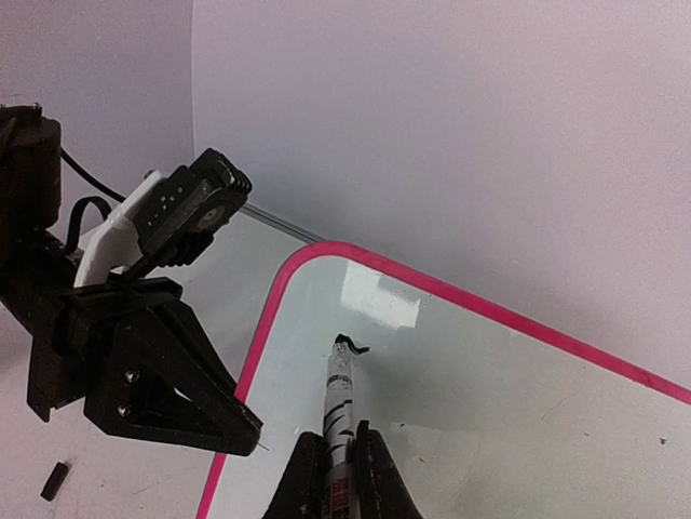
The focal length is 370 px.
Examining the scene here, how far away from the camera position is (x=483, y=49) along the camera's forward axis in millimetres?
353

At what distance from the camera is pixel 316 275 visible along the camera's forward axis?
0.474 feet

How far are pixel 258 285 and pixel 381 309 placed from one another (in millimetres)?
372

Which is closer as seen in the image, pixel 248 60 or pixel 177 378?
pixel 177 378

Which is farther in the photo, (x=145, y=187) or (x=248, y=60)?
(x=248, y=60)

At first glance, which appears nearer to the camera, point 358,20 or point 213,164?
point 213,164

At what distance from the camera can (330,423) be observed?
97mm

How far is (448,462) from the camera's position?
5.14 inches

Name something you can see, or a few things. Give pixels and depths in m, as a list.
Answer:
- short black stroke (356, 348): 0.142 m
- marker (340, 395): 0.108 m

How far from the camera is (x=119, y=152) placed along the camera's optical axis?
551mm

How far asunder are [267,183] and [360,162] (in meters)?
0.193

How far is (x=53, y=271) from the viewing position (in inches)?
6.21

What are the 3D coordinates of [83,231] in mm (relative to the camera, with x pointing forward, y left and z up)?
(533, 432, 49)

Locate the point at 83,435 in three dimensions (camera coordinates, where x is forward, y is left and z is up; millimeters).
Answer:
(284, 254, -175)

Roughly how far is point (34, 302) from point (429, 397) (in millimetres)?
194

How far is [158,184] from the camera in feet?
0.486

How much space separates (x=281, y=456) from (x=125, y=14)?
62.6 cm

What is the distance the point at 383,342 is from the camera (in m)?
0.139
